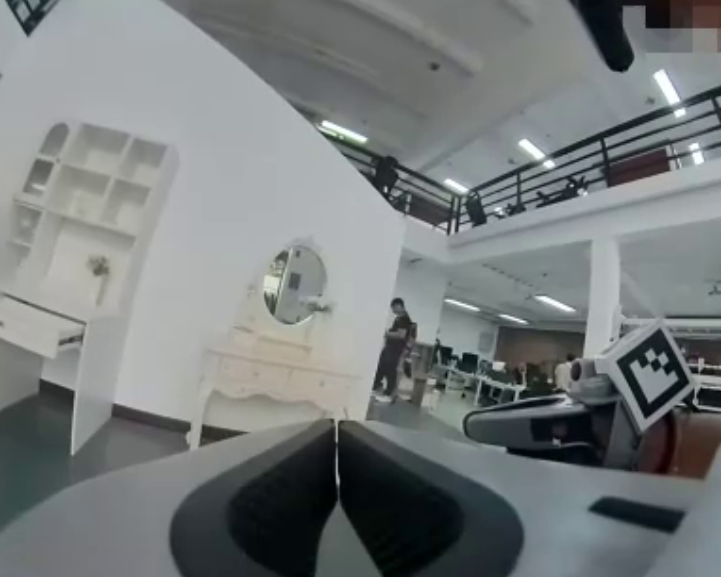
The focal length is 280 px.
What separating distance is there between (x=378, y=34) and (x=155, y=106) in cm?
460.2

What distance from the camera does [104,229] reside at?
136.8cm

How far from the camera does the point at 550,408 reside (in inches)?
8.18

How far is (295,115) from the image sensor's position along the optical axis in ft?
6.96

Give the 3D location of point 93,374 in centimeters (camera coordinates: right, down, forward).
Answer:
(-143.2, 47.5, 114.3)

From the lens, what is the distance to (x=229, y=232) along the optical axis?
73.67 inches

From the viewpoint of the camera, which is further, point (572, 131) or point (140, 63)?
point (572, 131)

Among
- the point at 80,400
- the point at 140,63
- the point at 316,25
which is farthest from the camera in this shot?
the point at 316,25

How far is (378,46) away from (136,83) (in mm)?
4684

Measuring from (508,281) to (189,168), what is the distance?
555.7 cm

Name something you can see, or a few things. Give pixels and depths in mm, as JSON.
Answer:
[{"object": "dressing table", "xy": [268, 372], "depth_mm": 1538}]

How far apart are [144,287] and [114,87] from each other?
1.65 metres

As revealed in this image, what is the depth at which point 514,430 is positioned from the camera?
0.677 ft

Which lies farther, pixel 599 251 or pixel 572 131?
pixel 572 131

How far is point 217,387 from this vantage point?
1.39m

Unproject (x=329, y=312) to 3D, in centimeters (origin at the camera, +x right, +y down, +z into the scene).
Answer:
(-22.4, 17.2, 204.7)

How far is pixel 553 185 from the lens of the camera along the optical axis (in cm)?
363.9

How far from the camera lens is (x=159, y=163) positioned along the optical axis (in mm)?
1522
